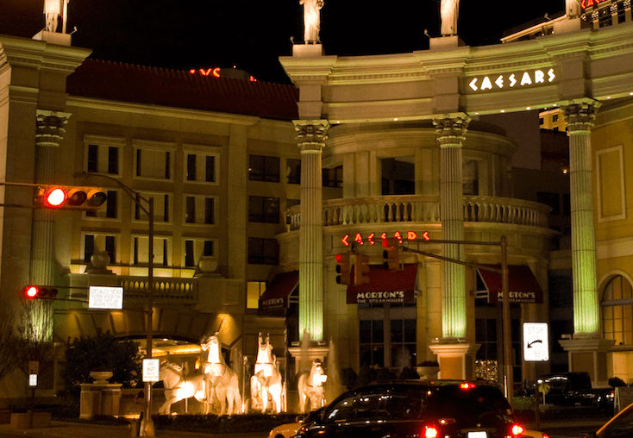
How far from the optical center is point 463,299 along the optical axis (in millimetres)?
42202

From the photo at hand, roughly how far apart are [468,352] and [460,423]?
26.1 m

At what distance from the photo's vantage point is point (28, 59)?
50130 millimetres

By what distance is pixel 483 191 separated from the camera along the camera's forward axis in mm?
52027

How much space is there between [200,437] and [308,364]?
31.0ft

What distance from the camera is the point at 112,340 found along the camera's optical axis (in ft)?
158

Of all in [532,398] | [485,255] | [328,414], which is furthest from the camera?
[485,255]

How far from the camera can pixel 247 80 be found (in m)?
62.1

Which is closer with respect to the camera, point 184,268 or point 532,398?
point 532,398

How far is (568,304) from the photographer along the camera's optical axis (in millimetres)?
54201

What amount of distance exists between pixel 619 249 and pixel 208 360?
1838cm

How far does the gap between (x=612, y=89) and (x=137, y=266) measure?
25.9 meters

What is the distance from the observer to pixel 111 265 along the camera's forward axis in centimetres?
5444

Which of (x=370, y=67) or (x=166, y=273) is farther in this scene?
(x=166, y=273)

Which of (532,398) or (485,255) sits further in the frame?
(485,255)

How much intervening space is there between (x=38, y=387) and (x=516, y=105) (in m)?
24.5

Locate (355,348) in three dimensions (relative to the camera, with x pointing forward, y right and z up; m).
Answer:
(49.66, 1.80, -5.94)

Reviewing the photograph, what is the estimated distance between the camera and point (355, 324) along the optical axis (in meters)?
49.9

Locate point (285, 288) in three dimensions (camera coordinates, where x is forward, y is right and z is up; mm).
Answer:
(53094, -1533, -3389)

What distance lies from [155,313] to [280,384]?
16.5 metres

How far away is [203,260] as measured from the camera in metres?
56.5

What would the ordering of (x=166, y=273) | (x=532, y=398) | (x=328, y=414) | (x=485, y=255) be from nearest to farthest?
(x=328, y=414)
(x=532, y=398)
(x=485, y=255)
(x=166, y=273)

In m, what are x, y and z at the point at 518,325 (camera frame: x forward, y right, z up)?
(50.46, 9.45, -4.98)
